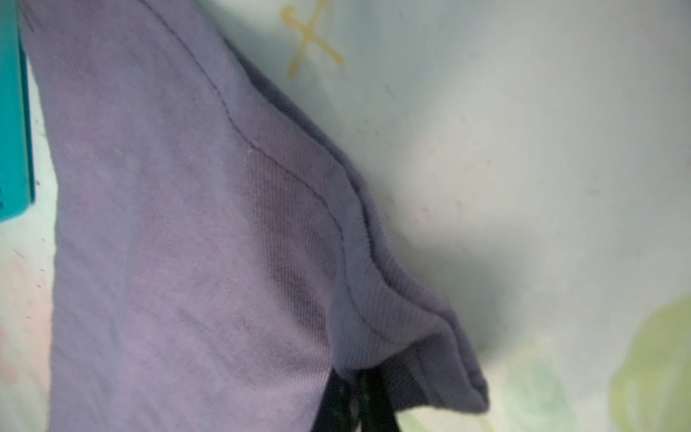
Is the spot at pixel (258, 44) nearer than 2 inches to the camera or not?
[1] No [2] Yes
[1]
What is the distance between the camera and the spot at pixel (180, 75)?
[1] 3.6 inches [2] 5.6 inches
[1]
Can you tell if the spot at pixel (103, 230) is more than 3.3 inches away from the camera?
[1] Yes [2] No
[1]
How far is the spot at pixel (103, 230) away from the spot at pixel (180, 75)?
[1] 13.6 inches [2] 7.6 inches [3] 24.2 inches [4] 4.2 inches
[4]
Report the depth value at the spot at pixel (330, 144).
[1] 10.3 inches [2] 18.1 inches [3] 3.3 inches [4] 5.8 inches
[3]
